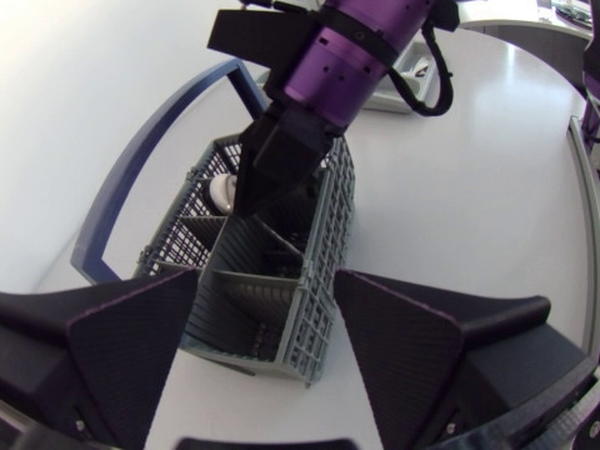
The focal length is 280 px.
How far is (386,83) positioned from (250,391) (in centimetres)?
51.3

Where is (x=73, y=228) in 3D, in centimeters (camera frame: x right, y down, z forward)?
(-54.1, 1.9, 52.3)

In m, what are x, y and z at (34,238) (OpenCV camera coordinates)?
(-0.602, 0.046, 0.437)

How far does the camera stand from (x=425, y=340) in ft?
0.174

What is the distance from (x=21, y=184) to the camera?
1.270 ft

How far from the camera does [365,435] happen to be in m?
0.188

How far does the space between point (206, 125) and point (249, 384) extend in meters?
0.561

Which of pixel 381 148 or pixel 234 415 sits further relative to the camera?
pixel 381 148

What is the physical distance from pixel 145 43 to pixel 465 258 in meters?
0.807

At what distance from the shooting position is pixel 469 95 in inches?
15.94

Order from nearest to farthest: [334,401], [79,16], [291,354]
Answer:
[291,354] < [334,401] < [79,16]

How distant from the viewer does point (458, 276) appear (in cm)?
24.9

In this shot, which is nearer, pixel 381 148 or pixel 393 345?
pixel 393 345

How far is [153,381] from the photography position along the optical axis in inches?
2.63

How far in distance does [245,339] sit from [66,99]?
2.072 ft

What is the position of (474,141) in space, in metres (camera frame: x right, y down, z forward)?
(0.256, -0.112, 0.342)

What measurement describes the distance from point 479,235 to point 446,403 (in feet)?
0.905

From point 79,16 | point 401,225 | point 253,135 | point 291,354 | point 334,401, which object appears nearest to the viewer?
point 253,135

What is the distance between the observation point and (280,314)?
0.226 meters

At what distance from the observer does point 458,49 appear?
1.701 feet

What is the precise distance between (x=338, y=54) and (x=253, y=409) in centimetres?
28.8

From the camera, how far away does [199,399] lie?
0.242 meters

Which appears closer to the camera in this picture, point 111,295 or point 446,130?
point 111,295
